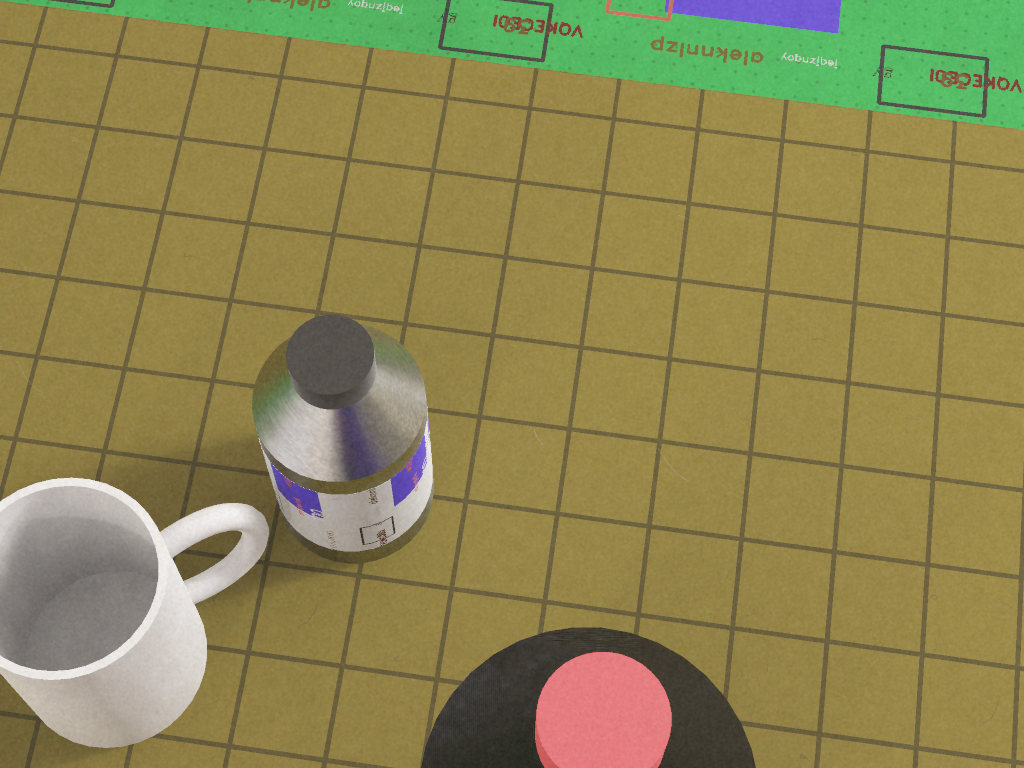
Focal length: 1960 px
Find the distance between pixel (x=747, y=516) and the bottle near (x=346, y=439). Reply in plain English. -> Straight line: 18.5 centimetres.
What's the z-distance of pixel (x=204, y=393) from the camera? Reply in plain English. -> The camera is 80.2 centimetres from pixel (x=204, y=393).
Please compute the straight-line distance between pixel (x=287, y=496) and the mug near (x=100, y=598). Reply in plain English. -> Best guess: 9.5 centimetres.
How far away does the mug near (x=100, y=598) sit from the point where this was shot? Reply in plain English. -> It's roughly 76.2 centimetres from the lens.
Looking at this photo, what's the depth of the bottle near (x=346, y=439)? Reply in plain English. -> Roughly 68.0 centimetres.
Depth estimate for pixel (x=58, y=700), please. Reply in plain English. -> 67.8 centimetres.
